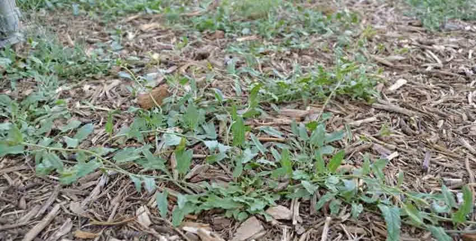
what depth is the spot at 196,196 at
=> 0.80 meters
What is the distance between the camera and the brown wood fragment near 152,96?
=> 0.97 meters
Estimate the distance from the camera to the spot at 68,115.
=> 0.94 meters
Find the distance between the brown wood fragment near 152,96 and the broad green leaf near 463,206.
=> 0.48 meters
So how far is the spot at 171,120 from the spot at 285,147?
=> 0.17 meters
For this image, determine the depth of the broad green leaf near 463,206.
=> 0.77 meters
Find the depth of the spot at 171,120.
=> 0.92 meters
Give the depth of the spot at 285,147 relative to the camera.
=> 0.89 meters
